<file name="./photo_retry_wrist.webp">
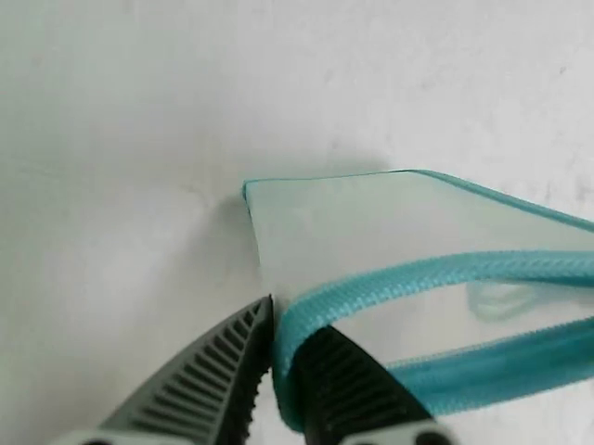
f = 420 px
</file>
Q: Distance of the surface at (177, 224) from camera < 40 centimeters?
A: Yes.
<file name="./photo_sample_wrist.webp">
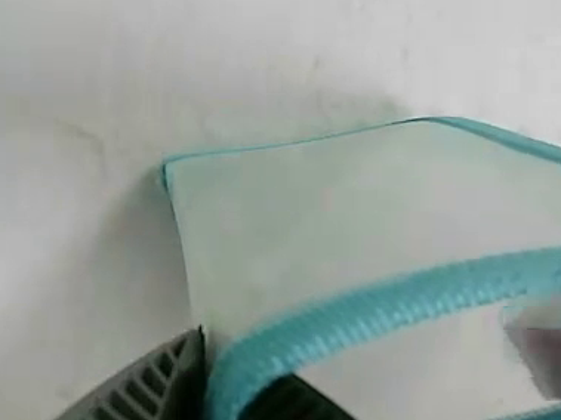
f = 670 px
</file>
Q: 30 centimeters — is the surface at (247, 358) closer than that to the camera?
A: Yes.
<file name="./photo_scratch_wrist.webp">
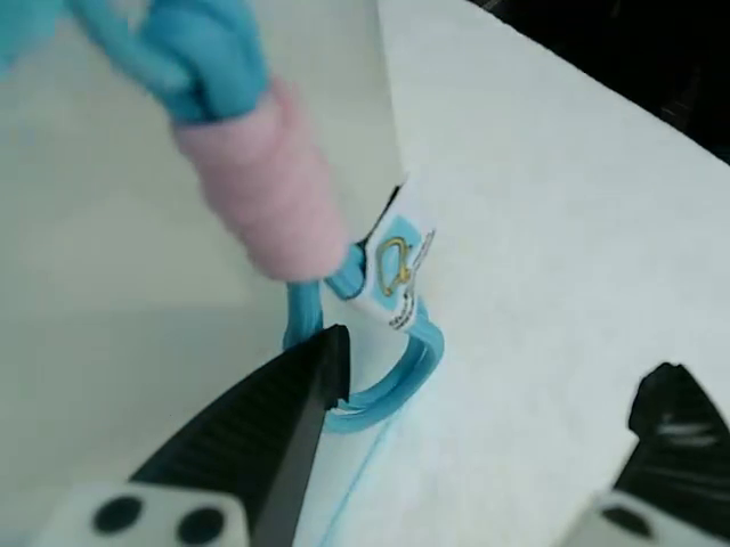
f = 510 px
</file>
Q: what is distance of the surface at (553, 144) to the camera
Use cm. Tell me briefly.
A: The scene depth at the surface at (553, 144) is 31.5 centimeters.
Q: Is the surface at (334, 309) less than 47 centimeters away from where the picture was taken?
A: Yes.
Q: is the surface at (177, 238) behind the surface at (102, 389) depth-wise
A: Yes.
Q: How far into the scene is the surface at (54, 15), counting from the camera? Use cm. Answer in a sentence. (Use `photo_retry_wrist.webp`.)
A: The z-distance from the camera to the surface at (54, 15) is 32.7 centimeters.
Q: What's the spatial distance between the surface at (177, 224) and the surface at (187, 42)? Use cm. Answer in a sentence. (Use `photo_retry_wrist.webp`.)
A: A straight line from the surface at (177, 224) to the surface at (187, 42) would be 14.1 centimeters long.
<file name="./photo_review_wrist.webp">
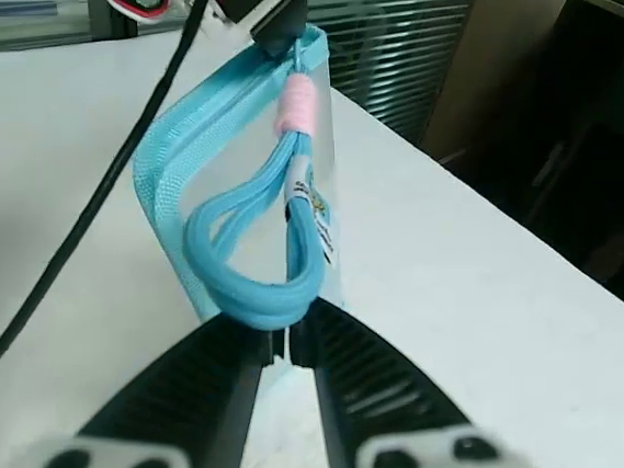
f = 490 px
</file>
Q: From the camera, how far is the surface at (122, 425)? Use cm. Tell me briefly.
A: The scene depth at the surface at (122, 425) is 8.4 centimeters.
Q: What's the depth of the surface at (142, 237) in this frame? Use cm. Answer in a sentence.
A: From the viewpoint of this photo, the surface at (142, 237) is 39.4 centimeters away.
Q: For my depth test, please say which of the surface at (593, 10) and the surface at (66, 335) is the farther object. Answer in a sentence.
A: Comparing how far the surface at (593, 10) and the surface at (66, 335) are from the camera, the farther is the surface at (593, 10).
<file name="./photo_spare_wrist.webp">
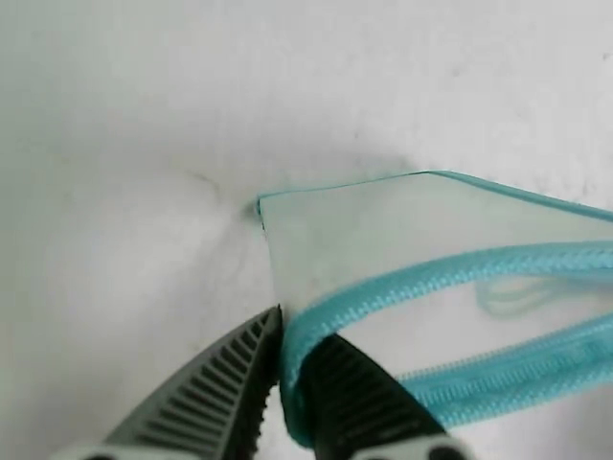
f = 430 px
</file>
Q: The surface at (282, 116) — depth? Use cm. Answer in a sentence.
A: The z-distance from the camera to the surface at (282, 116) is 30.0 centimeters.
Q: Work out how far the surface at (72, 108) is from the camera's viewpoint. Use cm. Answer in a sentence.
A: The surface at (72, 108) appears at a camera distance of 30.4 centimeters.
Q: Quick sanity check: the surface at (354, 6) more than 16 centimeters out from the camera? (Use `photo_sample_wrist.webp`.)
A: Yes.
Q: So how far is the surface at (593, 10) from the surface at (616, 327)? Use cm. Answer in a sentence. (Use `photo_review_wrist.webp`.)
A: The surface at (616, 327) lies at a distance from the surface at (593, 10) of about 124.2 centimeters.
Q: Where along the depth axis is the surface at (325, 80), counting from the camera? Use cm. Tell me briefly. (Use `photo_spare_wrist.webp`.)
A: The surface at (325, 80) is at a depth of 30.2 centimeters.
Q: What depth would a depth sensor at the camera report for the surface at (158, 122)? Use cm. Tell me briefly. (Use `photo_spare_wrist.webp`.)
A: The surface at (158, 122) is at a depth of 30.2 centimeters.
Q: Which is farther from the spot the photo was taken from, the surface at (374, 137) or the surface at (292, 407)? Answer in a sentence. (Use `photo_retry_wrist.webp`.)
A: Of the surface at (374, 137) and the surface at (292, 407), the one with the larger depth is the surface at (374, 137).
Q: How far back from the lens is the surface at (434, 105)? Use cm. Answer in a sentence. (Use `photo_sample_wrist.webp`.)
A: The distance from the camera to the surface at (434, 105) is 30.5 centimeters.
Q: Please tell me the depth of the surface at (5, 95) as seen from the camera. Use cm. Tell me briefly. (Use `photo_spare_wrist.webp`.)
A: The depth of the surface at (5, 95) is 30.5 centimeters.
